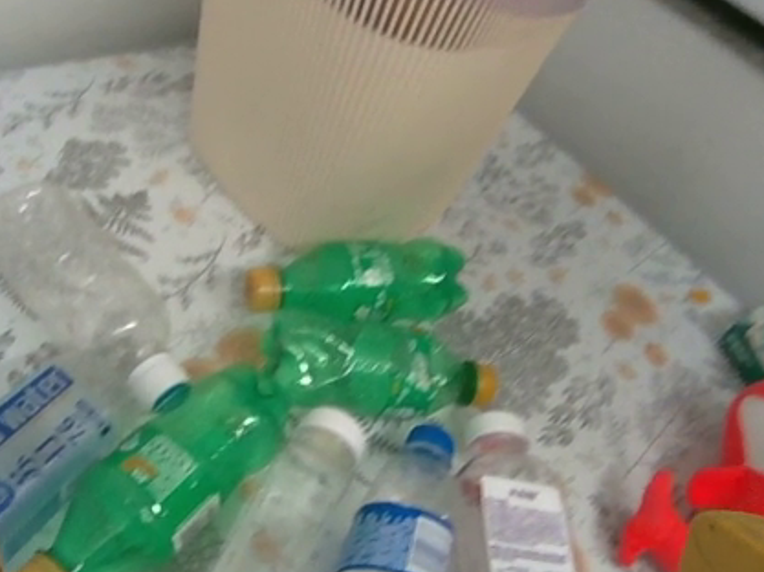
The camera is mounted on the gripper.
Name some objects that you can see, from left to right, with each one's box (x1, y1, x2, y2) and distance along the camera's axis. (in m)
1. green plastic bottle: [246, 238, 467, 321], 0.479 m
2. green plastic bottle: [264, 312, 498, 416], 0.437 m

